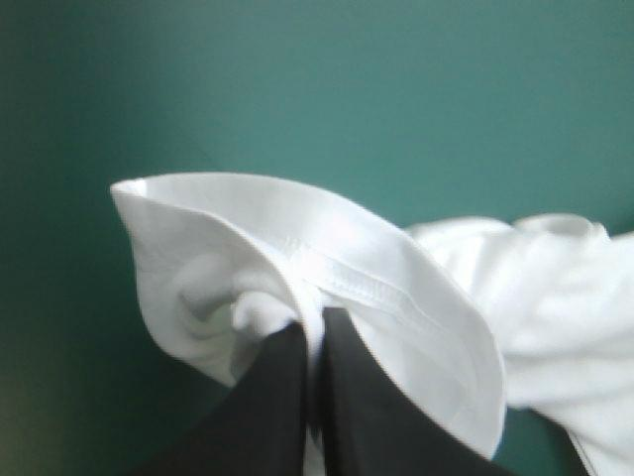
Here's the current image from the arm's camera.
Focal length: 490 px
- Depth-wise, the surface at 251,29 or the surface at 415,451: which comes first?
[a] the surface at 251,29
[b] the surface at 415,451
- [b]
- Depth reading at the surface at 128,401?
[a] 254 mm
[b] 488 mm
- [a]
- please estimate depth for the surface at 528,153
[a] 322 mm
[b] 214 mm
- [a]
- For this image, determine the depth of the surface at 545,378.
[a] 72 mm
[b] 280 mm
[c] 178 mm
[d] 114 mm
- [b]
